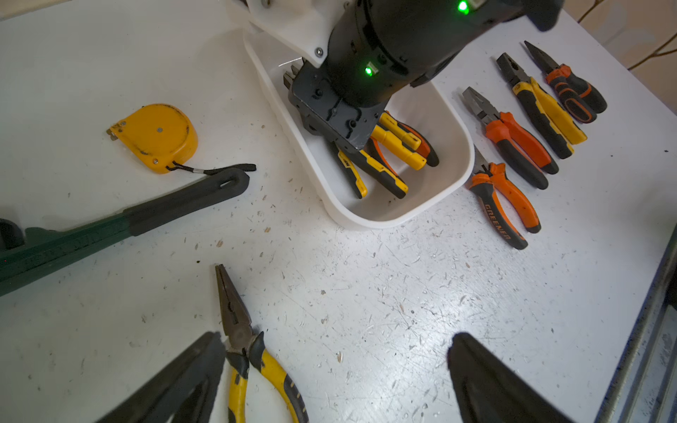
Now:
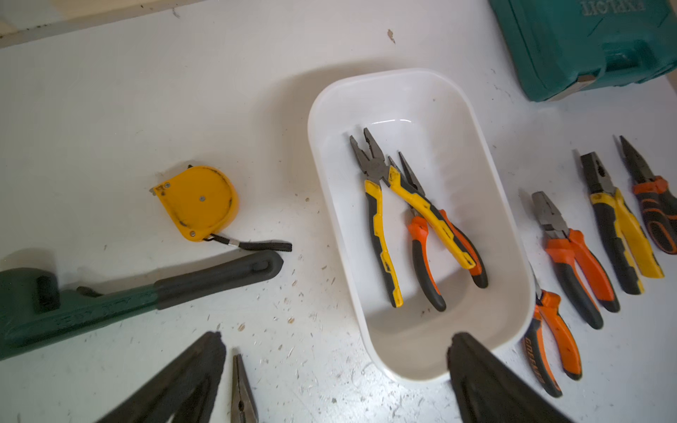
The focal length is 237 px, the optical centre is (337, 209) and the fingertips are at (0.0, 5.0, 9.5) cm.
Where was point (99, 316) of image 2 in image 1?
[70, 250]
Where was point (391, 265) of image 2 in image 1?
[349, 162]
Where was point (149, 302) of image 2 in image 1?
[121, 230]
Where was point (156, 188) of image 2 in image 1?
[112, 127]
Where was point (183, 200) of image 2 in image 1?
[141, 134]
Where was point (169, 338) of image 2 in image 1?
[148, 266]
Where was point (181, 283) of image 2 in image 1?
[150, 206]
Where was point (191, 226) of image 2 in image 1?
[153, 154]
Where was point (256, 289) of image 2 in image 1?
[228, 208]
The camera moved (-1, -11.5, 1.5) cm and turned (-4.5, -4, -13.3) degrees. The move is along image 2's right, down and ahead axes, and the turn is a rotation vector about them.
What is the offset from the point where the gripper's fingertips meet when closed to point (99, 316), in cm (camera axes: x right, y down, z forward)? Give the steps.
Same point in image 1: (70, 250)
Lens distortion: small
With the camera's turn undone = (70, 250) rotated by (4.5, 4, 13.3) degrees = (105, 173)
Shift in y = 173 - 316 = -143 px
Pixels from centre = 173 - 209 = -36 px
Depth = (focal length * move down - pixels from centre * move ahead) / shift = (237 * (-11.5) - (-36) * 1.5) / (-143) = (-2725.5 - (-54)) / (-143) = -2671.5 / (-143) = 18.7 cm
Right of the camera ≈ -18.9 cm
Down from the camera ≈ 8.0 cm
From the fingertips = (right, down, depth) - fingertips = (-18.9, 8.0, 18.7) - (0.0, 5.0, 9.5) = (-18.9, 3.0, 9.2) cm
Would the fingertips close on that exact spot? no
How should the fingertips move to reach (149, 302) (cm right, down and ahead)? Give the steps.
Same point in image 1: (121, 230)
Lens distortion: small
With the camera's turn undone = (121, 230) rotated by (4.5, 4, 13.3) degrees = (152, 165)
Shift in y = 165 - 302 = -137 px
Pixels from centre = 165 - 209 = -44 px
Depth = (focal length * move down - pixels from centre * move ahead) / shift = (237 * (-11.5) - (-44) * 1.5) / (-137) = (-2725.5 - (-66)) / (-137) = -2659.5 / (-137) = 19.4 cm
Right of the camera ≈ -15.5 cm
Down from the camera ≈ 7.2 cm
From the fingertips = (right, down, depth) - fingertips = (-15.5, 7.2, 19.4) - (0.0, 5.0, 9.5) = (-15.5, 2.2, 9.9) cm
Would the fingertips close on that exact spot? no
